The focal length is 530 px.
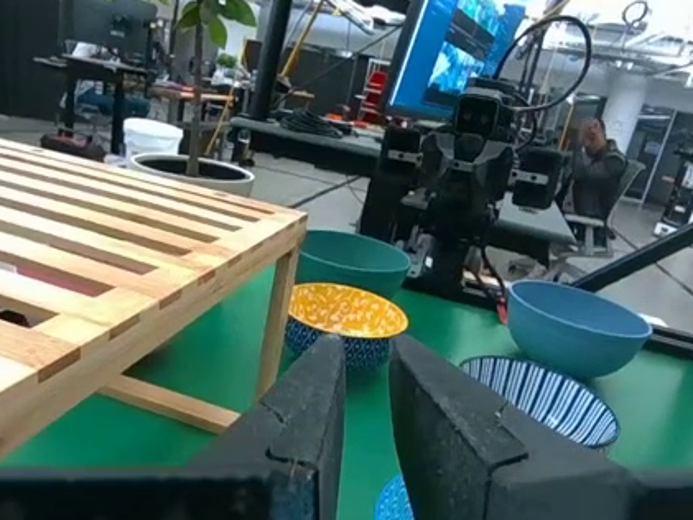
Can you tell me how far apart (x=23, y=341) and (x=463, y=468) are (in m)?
0.119

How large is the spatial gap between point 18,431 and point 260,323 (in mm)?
443

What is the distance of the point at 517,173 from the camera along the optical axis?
0.581m

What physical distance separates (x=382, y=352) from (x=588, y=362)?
239 mm

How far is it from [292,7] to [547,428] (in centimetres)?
132.0

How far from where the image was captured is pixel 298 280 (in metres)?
0.595

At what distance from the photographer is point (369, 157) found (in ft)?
3.828

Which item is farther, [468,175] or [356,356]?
[468,175]

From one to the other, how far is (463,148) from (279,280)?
0.325 metres

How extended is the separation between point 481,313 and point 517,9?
40.40 inches

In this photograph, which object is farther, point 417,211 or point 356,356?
point 417,211

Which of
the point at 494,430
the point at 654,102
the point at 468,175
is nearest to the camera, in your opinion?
the point at 494,430

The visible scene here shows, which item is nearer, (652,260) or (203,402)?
(203,402)

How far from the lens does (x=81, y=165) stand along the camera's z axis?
1.142 feet

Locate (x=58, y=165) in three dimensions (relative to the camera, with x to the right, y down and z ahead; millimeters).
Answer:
(-184, -61, 331)

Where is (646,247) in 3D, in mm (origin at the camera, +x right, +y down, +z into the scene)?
(390, -16, 712)

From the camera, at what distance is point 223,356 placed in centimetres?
47.8

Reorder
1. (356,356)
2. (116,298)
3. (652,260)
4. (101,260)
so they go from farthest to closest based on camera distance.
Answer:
(652,260) → (356,356) → (101,260) → (116,298)

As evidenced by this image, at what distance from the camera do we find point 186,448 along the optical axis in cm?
35.3

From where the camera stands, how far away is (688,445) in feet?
1.641

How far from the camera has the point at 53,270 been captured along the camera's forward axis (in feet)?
0.596

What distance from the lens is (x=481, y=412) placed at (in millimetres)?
72

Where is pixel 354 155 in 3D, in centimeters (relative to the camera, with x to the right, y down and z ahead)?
(1.7, -22.8, 117.3)
